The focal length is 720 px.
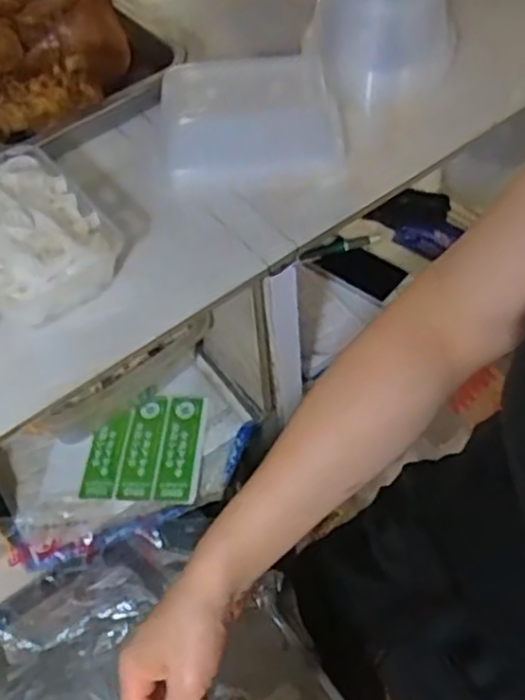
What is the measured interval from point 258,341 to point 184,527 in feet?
0.594

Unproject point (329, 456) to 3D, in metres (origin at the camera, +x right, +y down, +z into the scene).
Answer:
(0.041, 0.065, 0.436)

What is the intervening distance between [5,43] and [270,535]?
58.4 centimetres

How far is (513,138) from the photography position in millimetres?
859

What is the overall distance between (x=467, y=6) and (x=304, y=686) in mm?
744

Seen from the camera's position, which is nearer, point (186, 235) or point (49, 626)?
point (186, 235)

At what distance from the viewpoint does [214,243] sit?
576 mm

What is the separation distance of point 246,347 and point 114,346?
0.190 m

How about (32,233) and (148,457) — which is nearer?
(32,233)

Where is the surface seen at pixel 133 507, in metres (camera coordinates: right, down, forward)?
(-0.124, 0.151, 0.687)

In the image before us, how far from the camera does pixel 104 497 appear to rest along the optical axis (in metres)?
0.692

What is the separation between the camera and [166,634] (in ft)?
1.406

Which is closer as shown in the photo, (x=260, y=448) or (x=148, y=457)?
(x=148, y=457)

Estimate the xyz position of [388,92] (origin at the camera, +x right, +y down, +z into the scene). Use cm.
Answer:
(11.3, -23.2, 64.9)

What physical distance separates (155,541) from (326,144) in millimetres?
373

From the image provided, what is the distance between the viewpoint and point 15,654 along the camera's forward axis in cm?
64.0

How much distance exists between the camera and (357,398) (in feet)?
1.433

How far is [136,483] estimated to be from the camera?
70.2 centimetres

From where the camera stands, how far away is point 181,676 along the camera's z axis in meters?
0.420

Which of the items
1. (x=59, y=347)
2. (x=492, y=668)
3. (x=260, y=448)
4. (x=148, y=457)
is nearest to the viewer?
(x=492, y=668)

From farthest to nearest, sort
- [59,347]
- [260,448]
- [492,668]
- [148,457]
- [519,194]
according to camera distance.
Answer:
[260,448]
[148,457]
[59,347]
[492,668]
[519,194]

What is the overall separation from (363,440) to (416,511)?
0.091 metres

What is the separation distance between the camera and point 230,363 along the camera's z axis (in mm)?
750
